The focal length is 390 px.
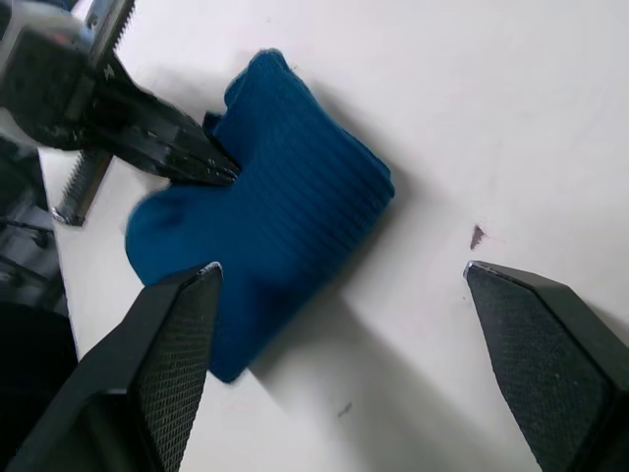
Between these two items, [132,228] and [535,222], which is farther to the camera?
[132,228]

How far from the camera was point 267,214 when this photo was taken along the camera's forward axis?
0.410ft

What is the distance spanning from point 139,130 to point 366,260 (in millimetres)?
112

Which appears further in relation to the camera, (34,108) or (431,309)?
(34,108)

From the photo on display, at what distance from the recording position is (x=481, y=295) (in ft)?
0.316

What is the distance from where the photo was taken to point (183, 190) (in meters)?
0.161

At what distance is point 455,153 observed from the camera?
0.119 m

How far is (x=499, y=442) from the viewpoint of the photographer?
85mm

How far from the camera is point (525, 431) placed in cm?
7.7

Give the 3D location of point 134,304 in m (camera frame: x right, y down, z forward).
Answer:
(-0.033, 0.013, 0.072)

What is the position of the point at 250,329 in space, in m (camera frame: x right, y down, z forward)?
(-0.020, 0.030, 0.122)

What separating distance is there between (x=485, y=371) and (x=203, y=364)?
0.067m

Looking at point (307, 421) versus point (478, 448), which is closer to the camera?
point (478, 448)

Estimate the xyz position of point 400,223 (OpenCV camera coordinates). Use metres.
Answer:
(0.027, -0.004, 0.121)

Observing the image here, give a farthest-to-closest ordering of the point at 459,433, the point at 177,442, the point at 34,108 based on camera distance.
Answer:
the point at 34,108 > the point at 459,433 > the point at 177,442

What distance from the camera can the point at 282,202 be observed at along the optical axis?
121mm

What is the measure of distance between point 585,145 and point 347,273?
7.5cm

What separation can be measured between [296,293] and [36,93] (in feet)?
0.403

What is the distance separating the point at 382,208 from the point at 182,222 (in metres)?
0.078

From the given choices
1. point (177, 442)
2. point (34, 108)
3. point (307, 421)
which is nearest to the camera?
point (177, 442)

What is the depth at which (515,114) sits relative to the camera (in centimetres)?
11.3

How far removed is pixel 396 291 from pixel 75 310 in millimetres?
194

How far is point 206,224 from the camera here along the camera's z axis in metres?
0.144
